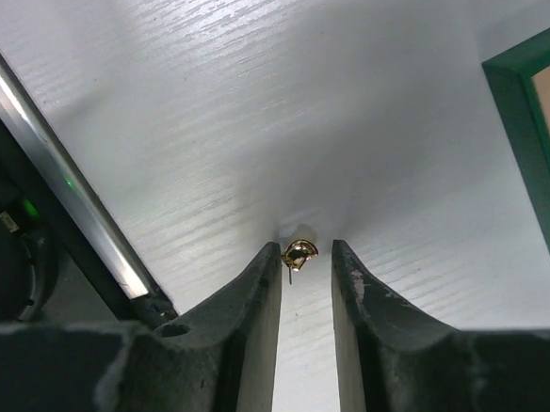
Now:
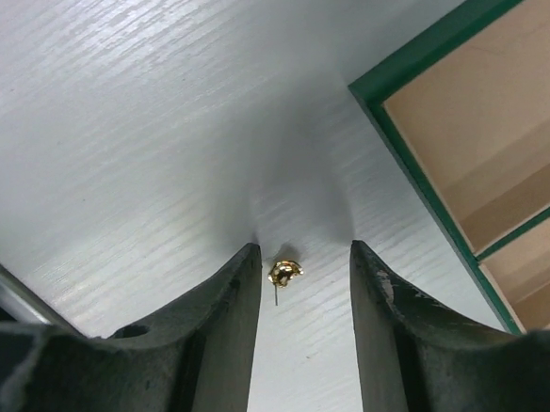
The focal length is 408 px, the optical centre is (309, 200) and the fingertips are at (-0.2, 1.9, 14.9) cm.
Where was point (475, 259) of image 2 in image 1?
out of view
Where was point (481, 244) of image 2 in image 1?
out of view
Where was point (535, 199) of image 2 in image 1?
out of view
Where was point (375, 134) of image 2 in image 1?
[493, 119]
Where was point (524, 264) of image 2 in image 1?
out of view
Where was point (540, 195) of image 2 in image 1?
out of view
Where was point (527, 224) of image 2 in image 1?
out of view
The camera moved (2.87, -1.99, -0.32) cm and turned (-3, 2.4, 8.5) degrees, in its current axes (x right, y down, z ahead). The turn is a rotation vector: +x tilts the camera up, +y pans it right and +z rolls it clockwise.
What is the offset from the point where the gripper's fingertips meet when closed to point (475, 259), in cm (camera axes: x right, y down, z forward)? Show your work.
Same point in image 1: out of view, so can't triangulate
Depth by eye ≈ 13.4 cm
Right of the camera = (x - centre x) × depth / focal length = (475 - 309) × 13.4 / 408 = 5.5 cm
Down from the camera = (y - centre y) × depth / focal length = (259 - 200) × 13.4 / 408 = 1.9 cm
Offset = (right, down, depth) - fingertips = (5.5, 1.9, 13.4) - (-0.2, 1.9, 14.9) = (5.7, 0.0, -1.5) cm
Would closing now pinch that exact spot? no
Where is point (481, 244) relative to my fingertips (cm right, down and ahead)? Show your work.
Same point in image 1: out of view, so can't triangulate
Depth by eye ≈ 13.3 cm
Right of the camera = (x - centre x) × depth / focal length = (481 - 309) × 13.3 / 408 = 5.6 cm
Down from the camera = (y - centre y) × depth / focal length = (244 - 200) × 13.3 / 408 = 1.4 cm
Offset = (right, down, depth) - fingertips = (5.6, 1.4, 13.3) - (-0.2, 1.9, 14.9) = (5.8, -0.5, -1.6) cm
Would closing now pinch that exact spot? no
